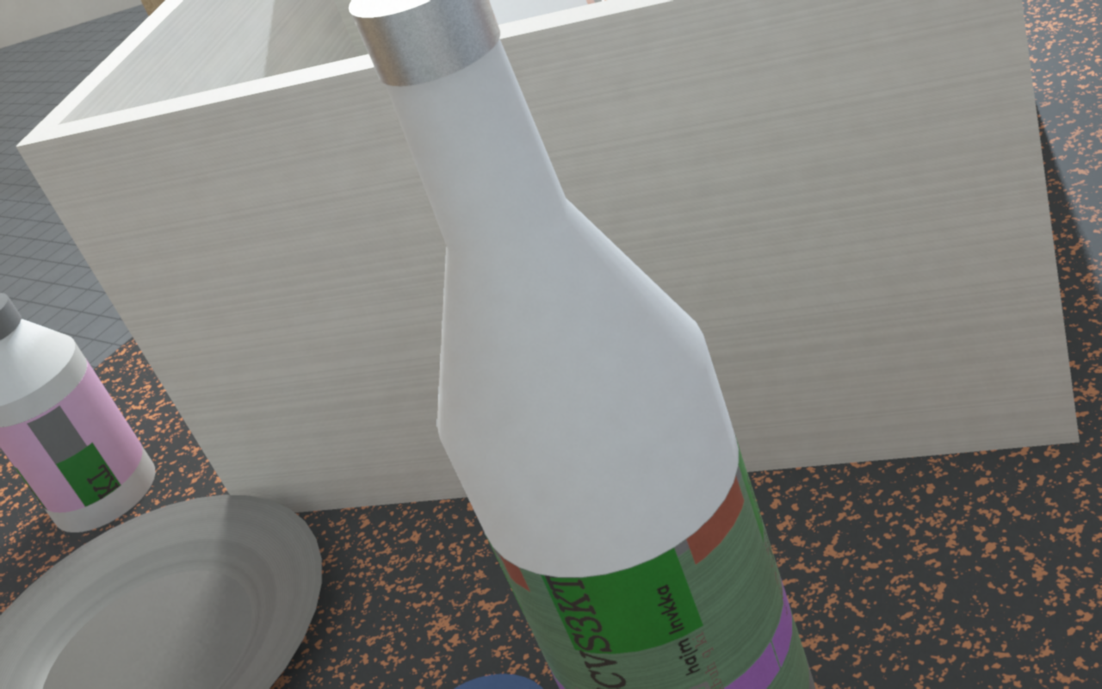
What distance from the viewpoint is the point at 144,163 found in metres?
0.553

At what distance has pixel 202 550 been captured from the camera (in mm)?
656

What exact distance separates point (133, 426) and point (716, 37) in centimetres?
47.3

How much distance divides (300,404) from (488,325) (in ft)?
1.036

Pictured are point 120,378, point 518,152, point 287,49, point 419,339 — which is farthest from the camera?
point 120,378

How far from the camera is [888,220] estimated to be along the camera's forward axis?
495 mm

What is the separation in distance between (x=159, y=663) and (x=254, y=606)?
0.048m

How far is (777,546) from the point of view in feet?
1.794

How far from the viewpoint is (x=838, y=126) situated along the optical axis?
0.476 meters

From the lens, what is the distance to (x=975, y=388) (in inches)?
21.04

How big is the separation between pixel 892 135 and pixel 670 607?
20.6cm

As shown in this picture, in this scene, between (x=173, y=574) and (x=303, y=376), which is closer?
(x=303, y=376)

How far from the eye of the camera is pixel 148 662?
608 mm

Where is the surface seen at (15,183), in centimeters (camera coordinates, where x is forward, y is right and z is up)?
(306.7, -122.9, 37.1)

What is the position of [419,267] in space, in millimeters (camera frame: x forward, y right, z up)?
(557, -55, 32)

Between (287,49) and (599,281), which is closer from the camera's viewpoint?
(599,281)

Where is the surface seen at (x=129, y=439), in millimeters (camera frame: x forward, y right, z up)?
(723, -228, -52)

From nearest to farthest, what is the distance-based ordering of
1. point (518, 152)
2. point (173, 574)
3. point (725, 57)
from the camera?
point (518, 152) < point (725, 57) < point (173, 574)

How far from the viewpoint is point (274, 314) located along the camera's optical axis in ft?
1.938

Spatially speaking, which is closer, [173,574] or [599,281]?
[599,281]

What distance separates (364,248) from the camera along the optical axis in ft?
1.826

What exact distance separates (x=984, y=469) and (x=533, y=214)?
0.302 meters
